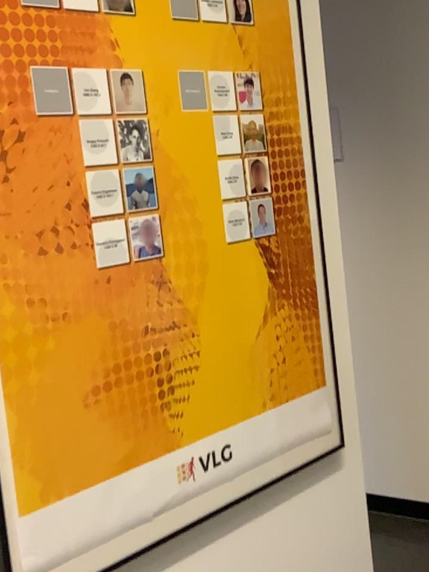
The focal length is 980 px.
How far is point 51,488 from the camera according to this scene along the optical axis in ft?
5.15

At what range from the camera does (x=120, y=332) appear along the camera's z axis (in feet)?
5.49

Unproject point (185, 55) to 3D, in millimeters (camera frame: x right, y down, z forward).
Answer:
(-54, -428, 1809)

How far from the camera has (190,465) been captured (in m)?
1.81

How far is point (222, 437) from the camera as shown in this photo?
1.88 meters

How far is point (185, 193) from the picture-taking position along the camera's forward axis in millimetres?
1807

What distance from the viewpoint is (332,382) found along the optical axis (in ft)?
7.21

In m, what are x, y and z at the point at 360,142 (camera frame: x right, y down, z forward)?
(0.58, -0.57, 3.87)

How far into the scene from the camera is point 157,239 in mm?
1746

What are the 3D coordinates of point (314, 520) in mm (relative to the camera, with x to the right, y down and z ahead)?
(219, 514, 2153)

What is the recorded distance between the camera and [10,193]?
1.51 m

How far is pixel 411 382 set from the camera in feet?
12.8

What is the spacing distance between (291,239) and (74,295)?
0.60 m
